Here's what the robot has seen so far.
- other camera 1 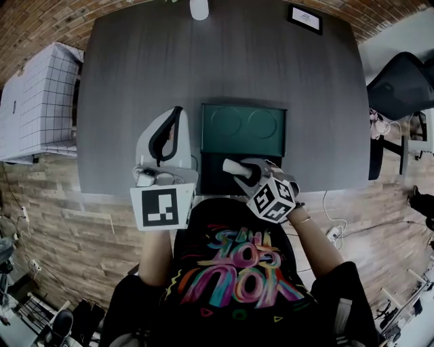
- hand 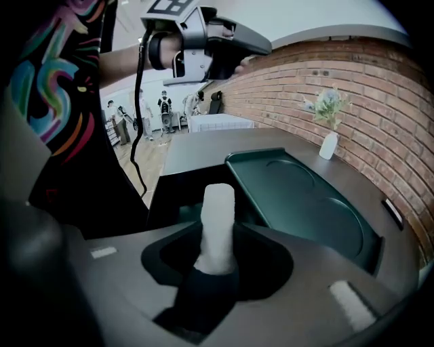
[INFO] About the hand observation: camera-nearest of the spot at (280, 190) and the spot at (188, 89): the spot at (280, 190)
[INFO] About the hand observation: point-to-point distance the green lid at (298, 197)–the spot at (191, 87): 475.0 centimeters
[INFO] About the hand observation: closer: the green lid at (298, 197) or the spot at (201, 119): the green lid at (298, 197)
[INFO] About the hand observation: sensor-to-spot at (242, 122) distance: 96.5 centimeters
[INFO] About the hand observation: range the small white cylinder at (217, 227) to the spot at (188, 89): 473.4 centimeters
